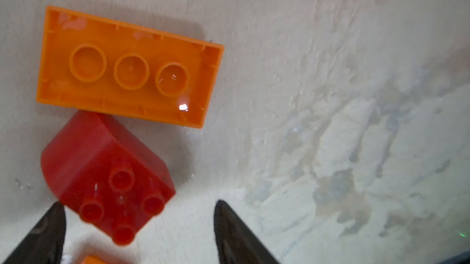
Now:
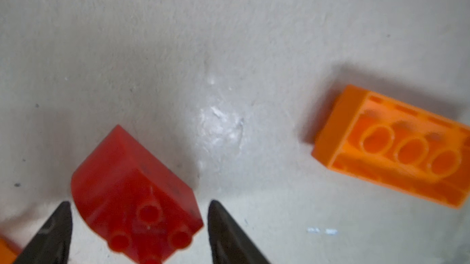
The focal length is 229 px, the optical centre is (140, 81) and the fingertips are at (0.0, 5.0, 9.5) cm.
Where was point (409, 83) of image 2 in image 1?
[141, 3]
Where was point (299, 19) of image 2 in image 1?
out of view
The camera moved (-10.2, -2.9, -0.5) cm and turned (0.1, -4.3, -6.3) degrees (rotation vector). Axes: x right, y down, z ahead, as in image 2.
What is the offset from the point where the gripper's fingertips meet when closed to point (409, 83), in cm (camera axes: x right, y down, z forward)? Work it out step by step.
In image 1: (141, 3)
Lens distortion: small
Corrected for the turn = (141, 3) rotated by (-0.1, 4.3, 6.3) degrees = (167, 5)
Shift in x = 167 - 409 = -242 px
Pixels from centre = 167 - 140 = 27 px
Depth = (focal length * move right - pixels from centre * move ahead) / shift = (229 * (-10.2) - 27 * (-0.5)) / (-242) = (-2335.8 - (-13.5)) / (-242) = -2322.3 / (-242) = 9.6 cm
Right of the camera = (x - centre x) * depth / focal length = (409 - 140) * 9.6 / 229 = 11.3 cm
Down from the camera = (y - centre y) * depth / focal length = (83 - 81) * 9.6 / 229 = 0.1 cm
From the fingertips = (right, down, depth) - fingertips = (11.3, 0.1, 9.6) - (0.0, 5.0, 9.5) = (11.3, -4.9, 0.1) cm
If I closed now, would that point be between the fingertips? no
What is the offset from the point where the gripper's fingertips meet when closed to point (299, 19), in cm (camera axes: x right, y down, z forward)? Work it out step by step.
In image 1: out of view, so can't triangulate
Depth ≈ 8.7 cm
Right of the camera ≈ 6.1 cm
Down from the camera ≈ -2.2 cm
From the fingertips = (right, down, depth) - fingertips = (6.1, -2.2, 8.7) - (0.0, 5.0, 9.5) = (6.1, -7.2, -0.8) cm
If I closed now, would that point be between the fingertips? no
